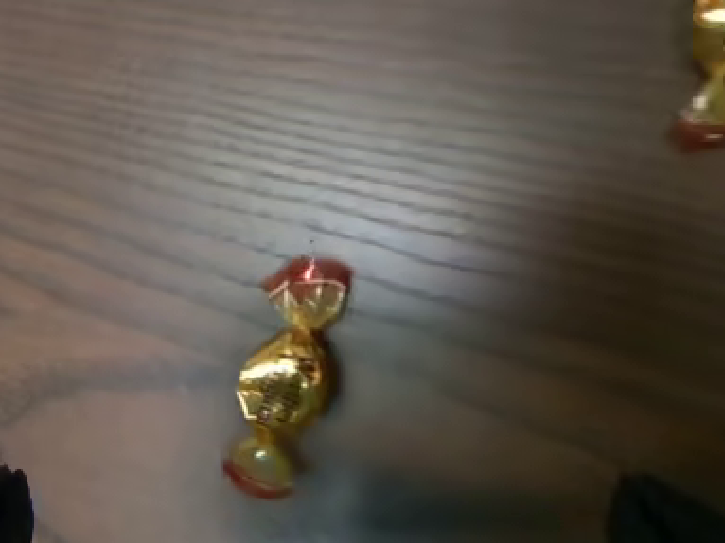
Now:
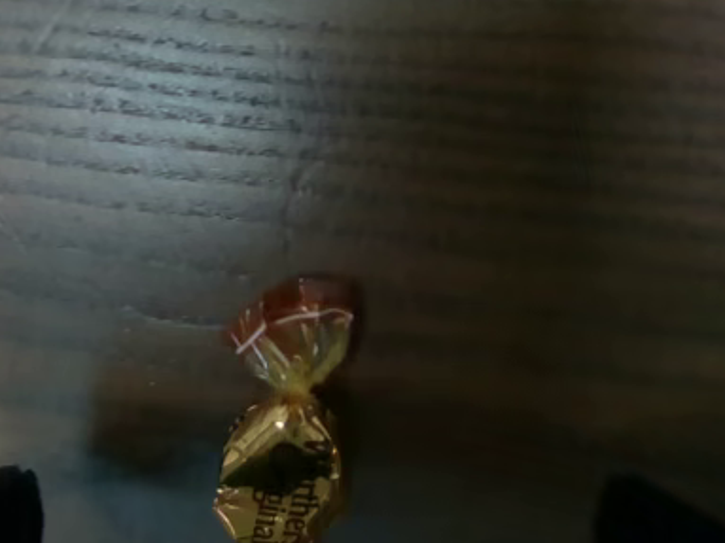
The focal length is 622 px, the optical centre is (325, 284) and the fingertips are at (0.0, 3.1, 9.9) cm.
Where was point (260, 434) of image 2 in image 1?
[271, 348]
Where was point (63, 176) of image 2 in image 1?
[187, 185]
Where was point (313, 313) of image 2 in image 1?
[317, 280]
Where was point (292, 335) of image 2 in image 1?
[304, 293]
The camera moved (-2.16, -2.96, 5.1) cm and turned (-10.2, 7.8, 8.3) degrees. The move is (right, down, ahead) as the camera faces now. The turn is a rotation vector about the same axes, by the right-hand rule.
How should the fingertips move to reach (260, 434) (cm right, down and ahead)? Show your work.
Same point in image 1: (271, 348)
Lens distortion: small
Without the rotation = (271, 348) rotated by (10.2, -7.8, -8.3) degrees = (187, 251)
Parallax in y = 251 - 434 = -183 px
Pixels from centre = 251 - 284 = -33 px
Depth = (focal length * move down - pixels from centre * move ahead) / parallax = (622 * (-2.96) - (-33) * 5.1) / (-183) = (-1841.12 - (-168.3)) / (-183) = -1672.82 / (-183) = 9.1 cm
Right of the camera = (x - centre x) * depth / focal length = (260 - 325) * 9.1 / 622 = -1.0 cm
Down from the camera = (y - centre y) * depth / focal length = (434 - 284) * 9.1 / 622 = 2.2 cm
Offset = (right, down, depth) - fingertips = (-1.0, 2.2, 9.1) - (0.0, 3.1, 9.9) = (-1.0, -0.9, -0.8) cm
Would the fingertips close on that exact spot? maybe
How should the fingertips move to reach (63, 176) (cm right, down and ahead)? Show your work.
Same point in image 1: (187, 185)
Lens distortion: small
Without the rotation = (187, 185) rotated by (10.2, -7.8, -8.3) degrees = (64, 90)
Parallax in y = 90 - 176 = -86 px
Pixels from centre = 90 - 284 = -194 px
Depth = (focal length * move down - pixels from centre * move ahead) / parallax = (622 * (-2.96) - (-194) * 5.1) / (-86) = (-1841.12 - (-989.4)) / (-86) = -851.72 / (-86) = 9.9 cm
Right of the camera = (x - centre x) * depth / focal length = (63 - 325) * 9.9 / 622 = -4.2 cm
Down from the camera = (y - centre y) * depth / focal length = (176 - 284) * 9.9 / 622 = -1.7 cm
Offset = (right, down, depth) - fingertips = (-4.2, -1.7, 9.9) - (0.0, 3.1, 9.9) = (-4.2, -4.8, 0.0) cm
Would the fingertips close on that exact spot? no
